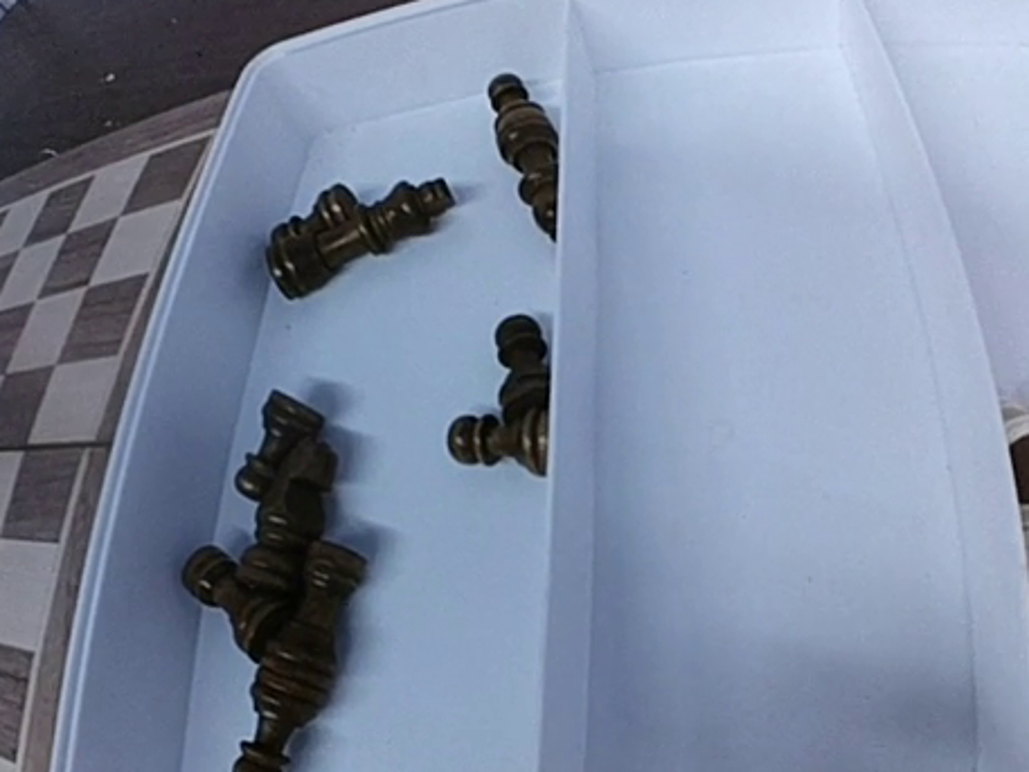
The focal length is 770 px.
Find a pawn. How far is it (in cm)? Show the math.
Position in the image: (293, 680)
Edge pixels: (265, 657), (332, 683)
Apparent span = √((332 − 265)² + (683 − 657)²) = 72 px
Physical span ≈ 1.5 cm
Distance = focal length × physical span / apparent span = 770 × 1.5 / 72 = 16.0 cm
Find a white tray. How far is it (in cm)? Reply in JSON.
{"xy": [730, 642], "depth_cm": 14.4}
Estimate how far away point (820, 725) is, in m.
0.13
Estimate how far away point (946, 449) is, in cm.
14.2
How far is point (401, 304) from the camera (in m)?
0.20
